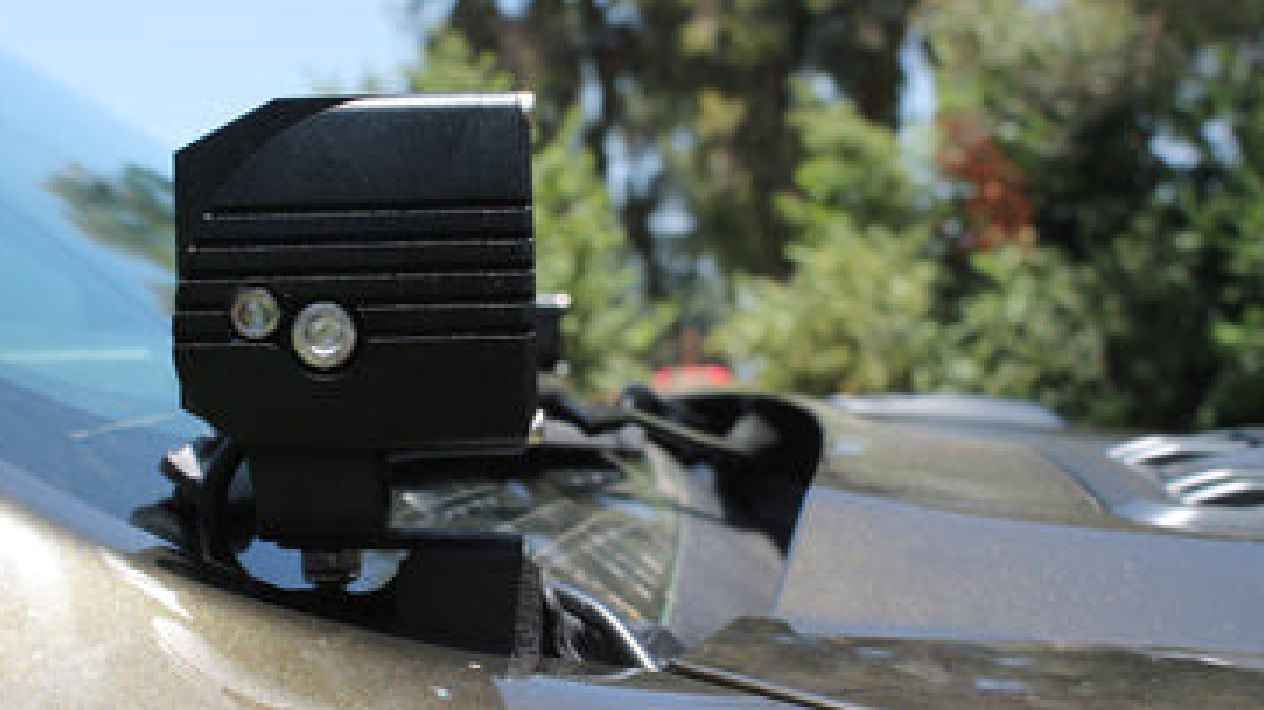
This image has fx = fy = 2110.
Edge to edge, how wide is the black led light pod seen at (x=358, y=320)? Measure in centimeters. 7.7 cm
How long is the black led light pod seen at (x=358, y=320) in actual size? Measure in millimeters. 110 mm
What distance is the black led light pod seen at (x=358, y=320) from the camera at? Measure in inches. 17.8 in
